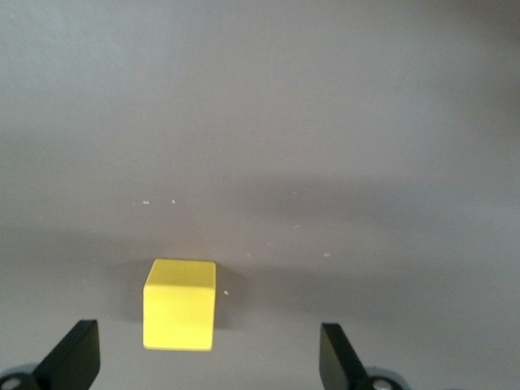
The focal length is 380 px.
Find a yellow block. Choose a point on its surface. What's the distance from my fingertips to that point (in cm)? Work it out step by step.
Where the fingertips would meet: at (213, 331), depth ≈ 16.4 cm
Yellow block: at (178, 304), depth ≈ 26.0 cm
Forward = object depth - fingertip depth = 26.0 - 16.4 = 9.6 cm
Right of the fingertips ≈ -3.0 cm
Down from the fingertips ≈ 1.6 cm
Total distance = √(forward² + right² + down²) = √(9.6² + (-3.0)² + 1.6²) = 10.2 cm
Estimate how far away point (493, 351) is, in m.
0.332
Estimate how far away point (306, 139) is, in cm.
28.8
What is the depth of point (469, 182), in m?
0.298
